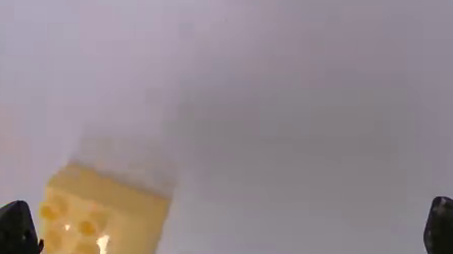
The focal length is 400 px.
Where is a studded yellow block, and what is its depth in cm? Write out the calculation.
Position in the image: (100, 223)
Endpoints: (42, 203), (155, 247)
Span in pixels = √((155 - 42)² + (247 - 203)²) = 121 px
Physical span ≈ 4.9 cm
Distance = focal length × physical span / span in pixels = 400 × 4.9 / 121 = 16.2 cm
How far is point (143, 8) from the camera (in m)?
0.154
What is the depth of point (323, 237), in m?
0.162
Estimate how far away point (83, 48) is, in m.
0.161
